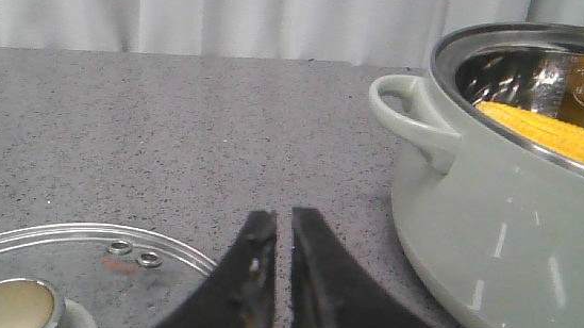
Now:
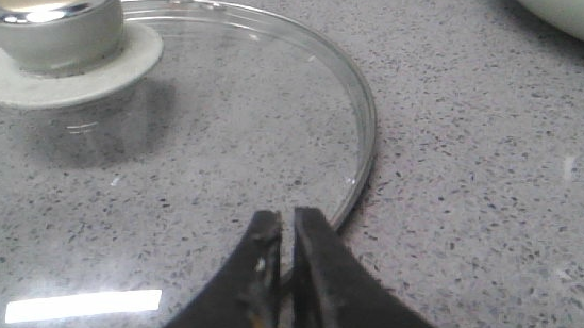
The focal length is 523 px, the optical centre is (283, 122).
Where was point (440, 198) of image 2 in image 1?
out of view
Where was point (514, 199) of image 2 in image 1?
out of view
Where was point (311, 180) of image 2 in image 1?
out of view
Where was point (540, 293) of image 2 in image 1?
out of view
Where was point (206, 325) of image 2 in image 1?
on the gripper
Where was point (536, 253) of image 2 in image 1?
out of view
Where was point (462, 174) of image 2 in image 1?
out of view
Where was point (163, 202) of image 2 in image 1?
out of view
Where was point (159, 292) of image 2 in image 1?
out of view
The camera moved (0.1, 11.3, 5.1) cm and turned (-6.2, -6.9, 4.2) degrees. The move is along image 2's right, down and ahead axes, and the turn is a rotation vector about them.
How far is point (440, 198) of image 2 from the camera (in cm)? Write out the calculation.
In image 1: out of view, so can't triangulate
Depth by eye ≈ 18.9 cm
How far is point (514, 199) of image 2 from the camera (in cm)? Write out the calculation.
In image 1: out of view, so can't triangulate
Depth by eye ≈ 18.7 cm
